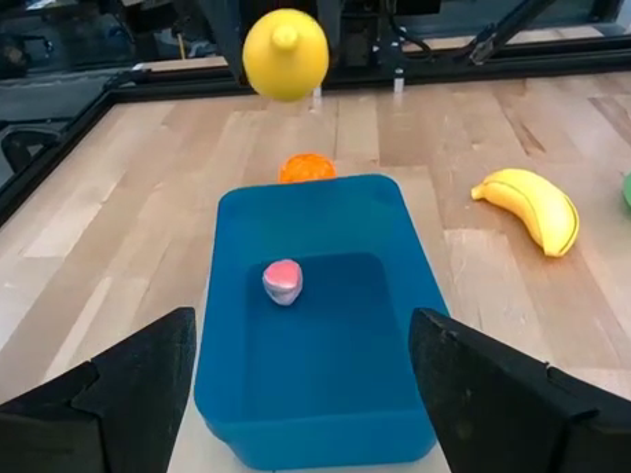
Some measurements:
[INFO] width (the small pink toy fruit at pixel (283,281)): 2.6 cm.
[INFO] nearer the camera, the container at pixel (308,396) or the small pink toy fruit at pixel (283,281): The container.
